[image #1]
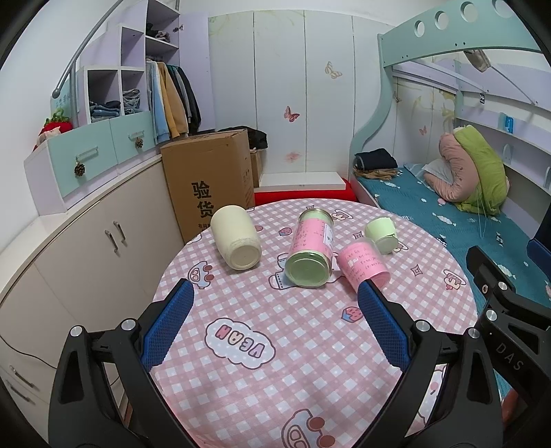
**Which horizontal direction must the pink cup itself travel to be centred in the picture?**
Left.

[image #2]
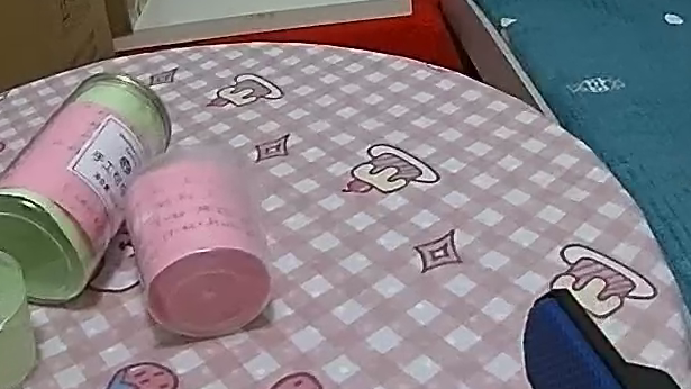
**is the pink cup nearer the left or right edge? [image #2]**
Left.

